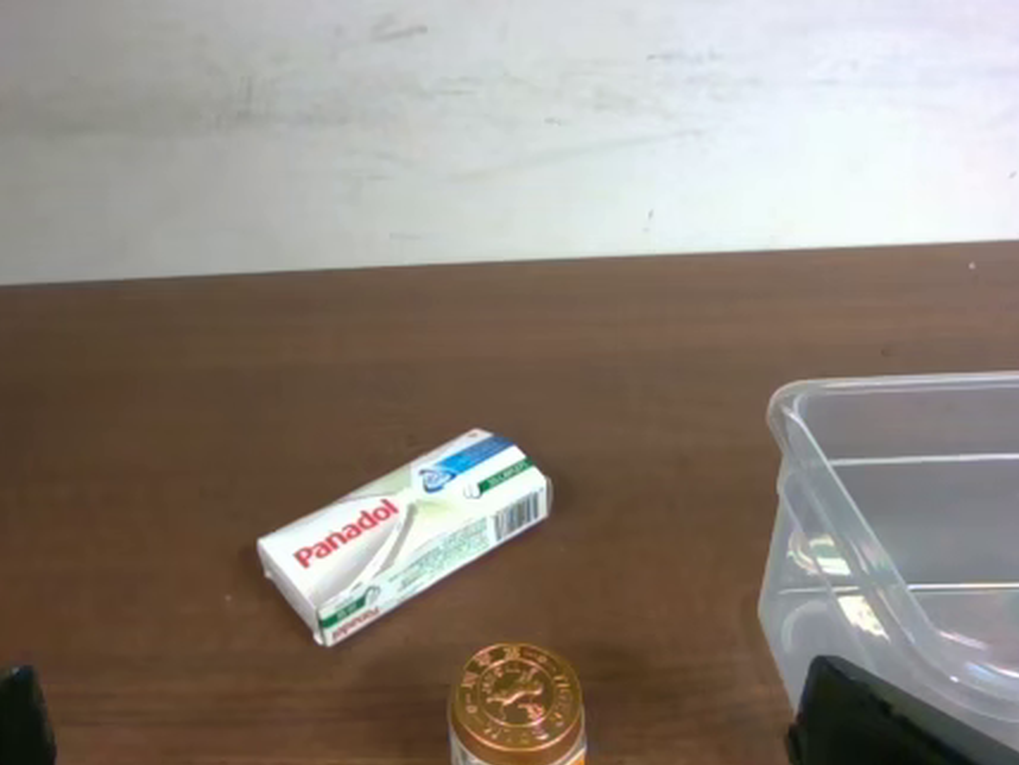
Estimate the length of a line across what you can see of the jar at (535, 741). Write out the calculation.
True size ≈ 3.9 cm
Opposite edges: (452, 741), (585, 741)
Size in pixels = 585 - 452 = 133 px
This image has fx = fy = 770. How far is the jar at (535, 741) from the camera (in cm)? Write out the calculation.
Depth = focal length · true size / size in pixels = 770 · 3.9 / 133 = 22.6 cm
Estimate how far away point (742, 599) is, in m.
0.317
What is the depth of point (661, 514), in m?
0.364
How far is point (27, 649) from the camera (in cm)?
31.6
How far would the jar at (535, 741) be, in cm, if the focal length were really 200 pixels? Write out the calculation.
Depth = focal length · true size / size in pixels = 200 · 3.9 / 133 = 5.9 cm
